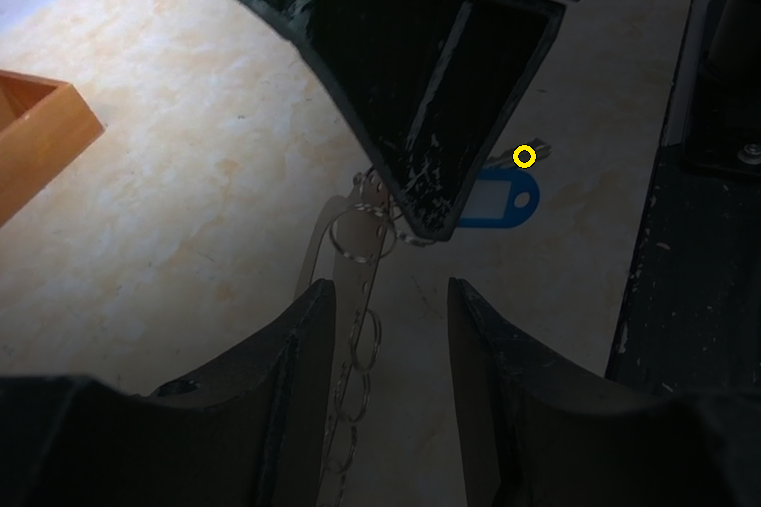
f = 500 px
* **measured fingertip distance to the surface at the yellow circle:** 6.6 cm
